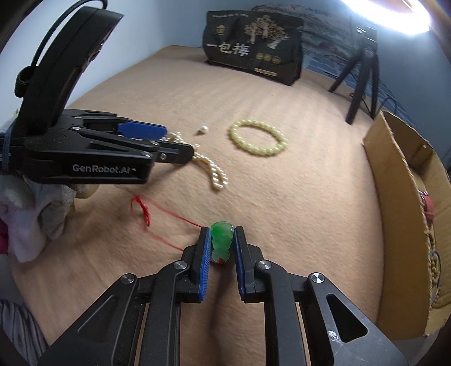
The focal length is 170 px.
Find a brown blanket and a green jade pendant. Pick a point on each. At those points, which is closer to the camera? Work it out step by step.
Brown blanket: at (306, 203), depth: about 13.7 cm
Green jade pendant: at (221, 229), depth: about 11.6 cm
Depths: 11.6 < 13.7
Answer: green jade pendant
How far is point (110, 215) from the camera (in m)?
0.133
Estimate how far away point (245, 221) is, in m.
0.130
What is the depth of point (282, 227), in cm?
12.6
